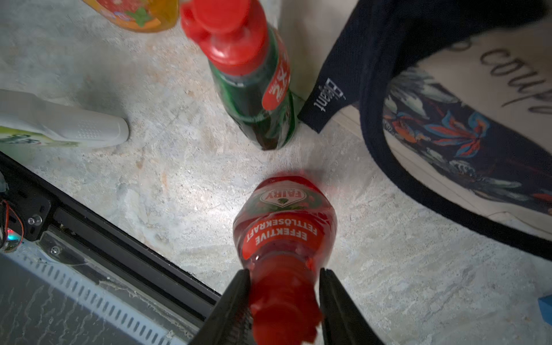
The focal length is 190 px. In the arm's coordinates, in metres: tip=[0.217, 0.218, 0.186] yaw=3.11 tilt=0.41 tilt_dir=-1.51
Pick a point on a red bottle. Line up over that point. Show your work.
Red bottle: at (284, 222)
Going straight down, the gripper lands at: (282, 281)
Error right in the picture ≈ 0.000 m
Error up in the picture ≈ 0.021 m
Picture right, in the arm's axes = (cos(yaw), sin(yaw)) = (cos(3.11), sin(3.11)) = (-1.000, 0.032)
Picture up, in the arm's axes = (-sin(yaw), cos(yaw)) = (-0.032, -1.000)
Move = error right × picture right + error up × picture up = 0.000 × (-1.000, 0.032) + 0.021 × (-0.032, -1.000) = (-0.001, -0.021) m
Goal = tip + move = (0.217, 0.218) + (-0.001, -0.021) = (0.216, 0.197) m
Distance to move = √((-0.001)² + (-0.021)²) = 0.021 m
Already lined up (within 0.02 m)? 0.021 ≥ 0.02, so no
